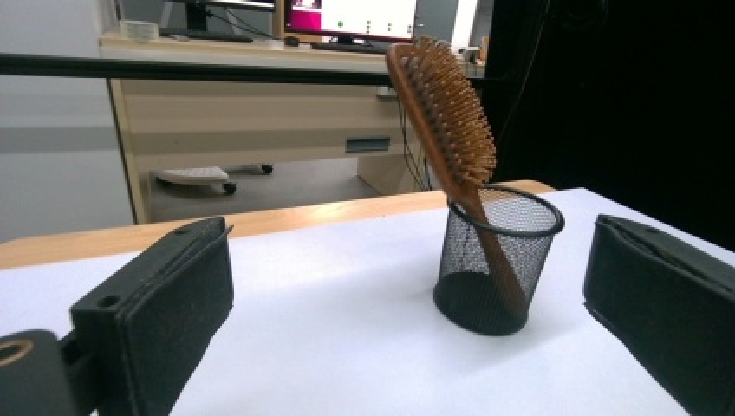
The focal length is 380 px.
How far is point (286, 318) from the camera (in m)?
0.30
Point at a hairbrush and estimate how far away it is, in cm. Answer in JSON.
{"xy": [435, 91], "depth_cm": 26.7}
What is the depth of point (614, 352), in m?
0.30
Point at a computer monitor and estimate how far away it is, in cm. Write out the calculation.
Pixel: (347, 21)
Endpoints: (285, 21), (413, 21)
Size in pixels = 413 - 285 = 128 px
True size ≈ 59.4 cm
Depth = focal length · true size / size in pixels = 380 · 59.4 / 128 = 176.3 cm
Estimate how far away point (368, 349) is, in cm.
27.8
